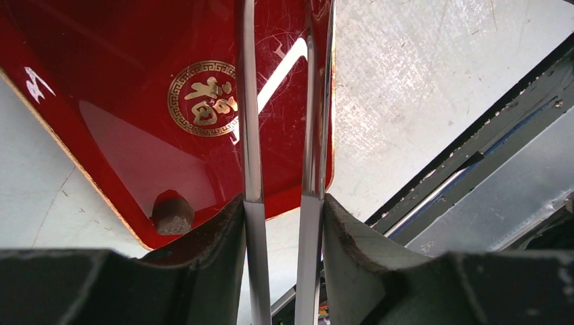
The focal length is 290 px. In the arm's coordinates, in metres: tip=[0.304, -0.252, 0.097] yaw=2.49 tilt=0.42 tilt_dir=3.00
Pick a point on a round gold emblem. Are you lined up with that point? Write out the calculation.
Round gold emblem: at (202, 105)
Going straight down, the gripper lands at: (284, 197)
Error right in the picture ~ -0.025 m
Error up in the picture ~ 0.015 m
Picture right, in the arm's axes = (cos(yaw), sin(yaw)) = (cos(2.49), sin(2.49)) = (-0.795, 0.606)
Picture up, in the arm's axes = (-sin(yaw), cos(yaw)) = (-0.606, -0.795)
Move = error right * picture right + error up * picture up = -0.025 * (-0.795, 0.606) + 0.015 * (-0.606, -0.795) = (0.011, -0.027) m
New position = tip + move = (0.304, -0.252) + (0.011, -0.027) = (0.315, -0.279) m
Length of the move = sqrt(0.011**2 + (-0.027)**2) = 0.029 m
Lined up (within 0.02 m)? 0.029 >= 0.02, so no
